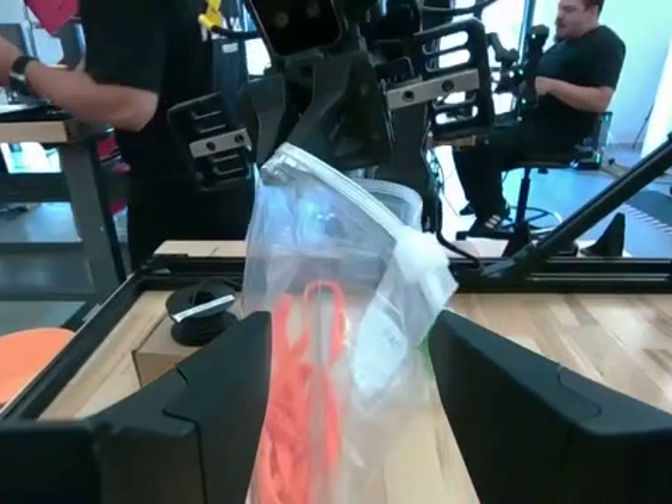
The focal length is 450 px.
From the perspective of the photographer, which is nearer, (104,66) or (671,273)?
(671,273)

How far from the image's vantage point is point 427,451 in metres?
0.372

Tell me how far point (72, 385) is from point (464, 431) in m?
0.472

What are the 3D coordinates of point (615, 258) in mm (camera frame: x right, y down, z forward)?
(396, 9, 659)

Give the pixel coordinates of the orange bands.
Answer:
(304, 356)

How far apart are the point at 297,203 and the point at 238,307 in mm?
352

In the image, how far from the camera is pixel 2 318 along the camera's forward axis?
2115 mm

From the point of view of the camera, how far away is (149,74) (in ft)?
2.463

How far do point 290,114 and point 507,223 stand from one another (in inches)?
109.61

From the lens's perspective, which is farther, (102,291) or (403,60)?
(102,291)

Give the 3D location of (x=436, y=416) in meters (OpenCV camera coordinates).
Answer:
(0.089, 0.147, 0.409)

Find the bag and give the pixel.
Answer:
[345, 303]

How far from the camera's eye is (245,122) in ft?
0.801

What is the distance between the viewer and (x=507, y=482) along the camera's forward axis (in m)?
0.074

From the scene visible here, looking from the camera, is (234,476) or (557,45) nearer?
(234,476)

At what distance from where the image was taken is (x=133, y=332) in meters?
0.534

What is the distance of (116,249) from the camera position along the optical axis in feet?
4.024

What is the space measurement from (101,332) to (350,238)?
1.615 ft

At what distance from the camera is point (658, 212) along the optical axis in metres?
3.353
